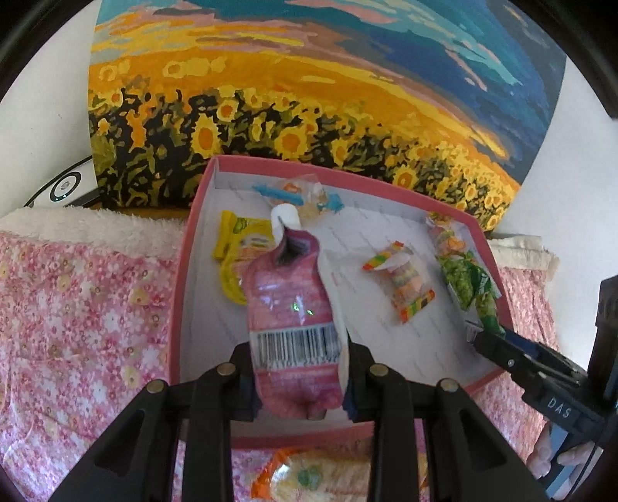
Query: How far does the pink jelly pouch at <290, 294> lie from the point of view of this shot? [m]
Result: Depth: 0.071 m.
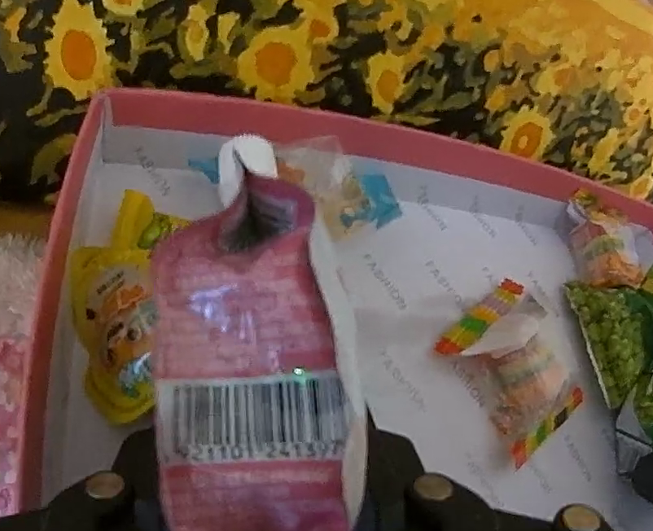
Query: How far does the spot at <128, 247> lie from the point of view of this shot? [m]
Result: Depth: 0.127 m.
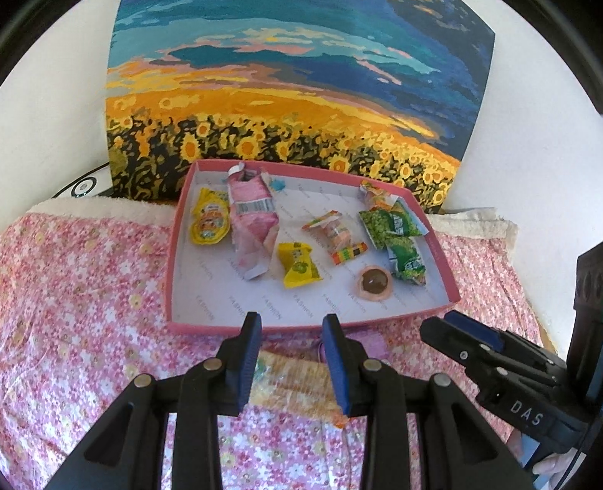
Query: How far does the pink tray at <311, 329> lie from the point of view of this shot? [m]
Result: Depth: 0.155 m.
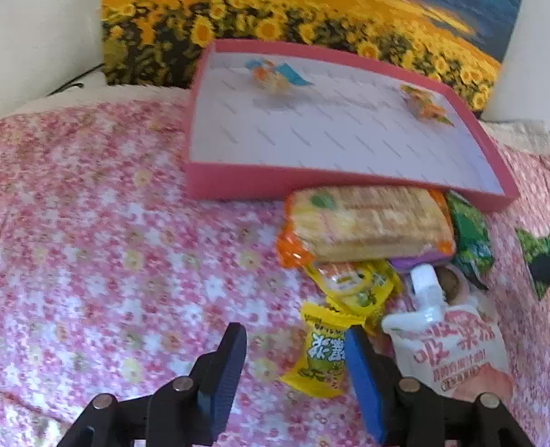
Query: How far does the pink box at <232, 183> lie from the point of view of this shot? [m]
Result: Depth: 0.147 m.
